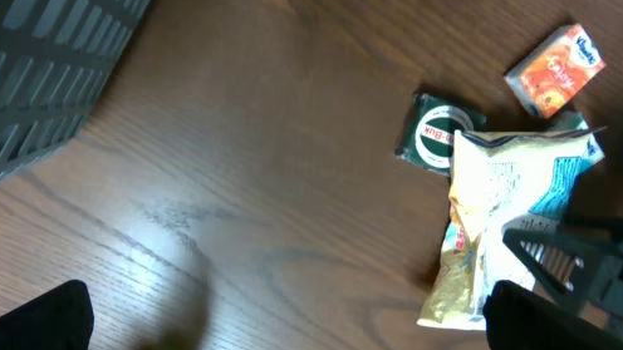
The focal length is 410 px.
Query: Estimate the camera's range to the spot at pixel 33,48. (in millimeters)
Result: 177 millimeters
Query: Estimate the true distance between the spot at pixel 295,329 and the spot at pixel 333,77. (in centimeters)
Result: 25 centimeters
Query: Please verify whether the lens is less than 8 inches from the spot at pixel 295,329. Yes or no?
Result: No
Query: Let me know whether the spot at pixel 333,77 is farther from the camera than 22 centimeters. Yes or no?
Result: Yes
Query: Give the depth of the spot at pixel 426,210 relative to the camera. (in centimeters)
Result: 41 centimeters
